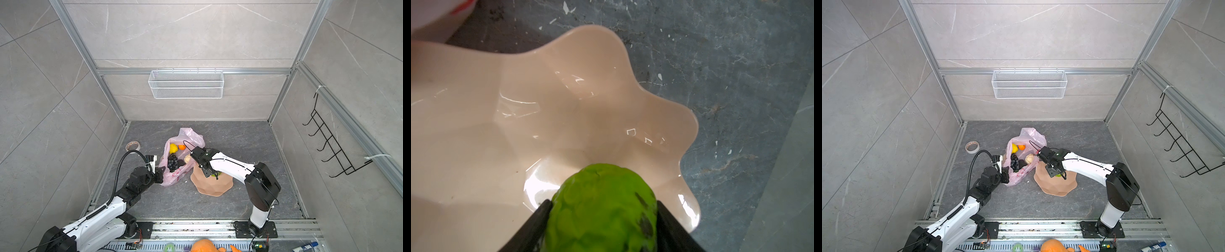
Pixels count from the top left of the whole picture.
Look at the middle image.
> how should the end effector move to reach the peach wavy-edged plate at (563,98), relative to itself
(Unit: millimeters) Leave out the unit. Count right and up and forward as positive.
[-31, +55, +49]
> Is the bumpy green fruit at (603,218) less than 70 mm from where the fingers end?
Yes.
